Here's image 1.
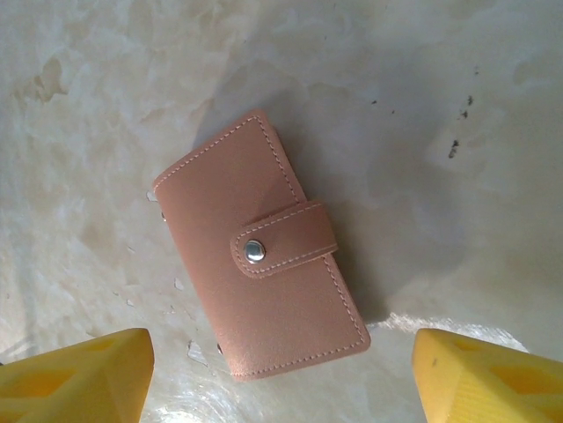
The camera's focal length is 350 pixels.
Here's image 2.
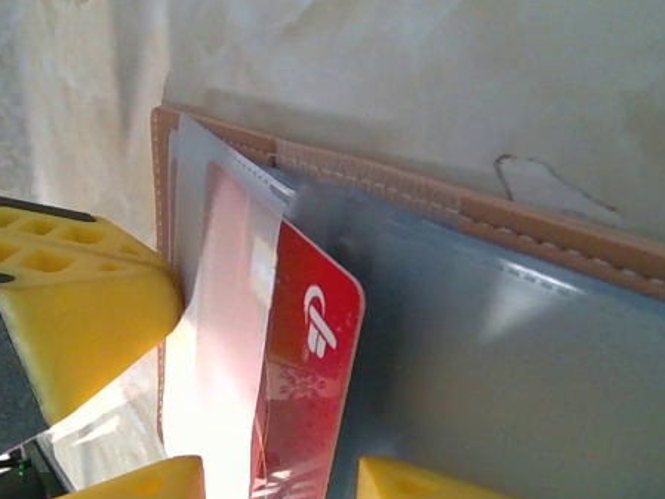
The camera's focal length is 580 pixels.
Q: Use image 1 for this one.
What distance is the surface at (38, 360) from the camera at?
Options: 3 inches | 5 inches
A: 3 inches
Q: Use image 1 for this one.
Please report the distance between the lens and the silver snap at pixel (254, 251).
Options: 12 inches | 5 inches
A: 5 inches
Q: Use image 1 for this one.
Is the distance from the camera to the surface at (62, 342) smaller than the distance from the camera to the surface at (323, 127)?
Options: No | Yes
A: No
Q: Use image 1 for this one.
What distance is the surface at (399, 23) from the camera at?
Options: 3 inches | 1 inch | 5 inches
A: 5 inches
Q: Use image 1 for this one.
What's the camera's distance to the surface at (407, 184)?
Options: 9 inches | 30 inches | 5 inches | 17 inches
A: 5 inches
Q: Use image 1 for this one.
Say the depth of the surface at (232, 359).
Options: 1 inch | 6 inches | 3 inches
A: 6 inches
